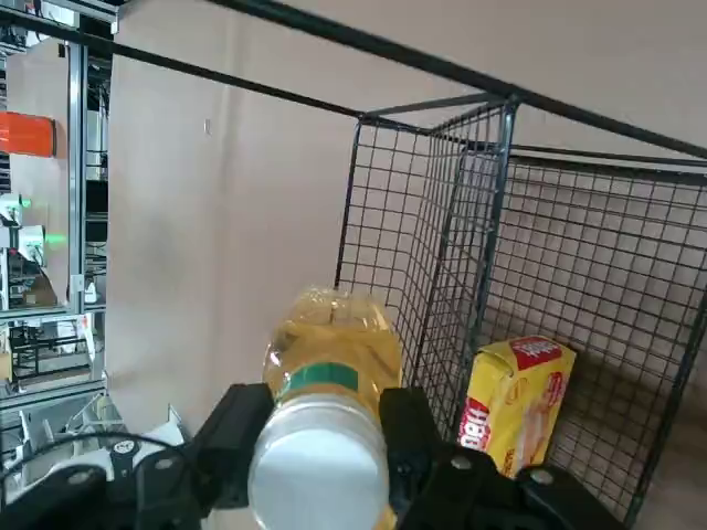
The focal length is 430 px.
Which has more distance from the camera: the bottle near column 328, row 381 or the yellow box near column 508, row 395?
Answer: the yellow box
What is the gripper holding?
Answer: A clear bottle with a white cap
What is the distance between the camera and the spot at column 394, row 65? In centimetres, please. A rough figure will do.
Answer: approximately 46 cm
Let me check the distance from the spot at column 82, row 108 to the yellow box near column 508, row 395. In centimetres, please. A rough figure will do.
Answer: approximately 207 cm
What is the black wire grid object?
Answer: A wire mesh basket
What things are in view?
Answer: Bottle, wire basket, yellow and red package, gripper, orange object, metal frame
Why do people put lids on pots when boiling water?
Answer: A lid traps heat, so the water boils faster.
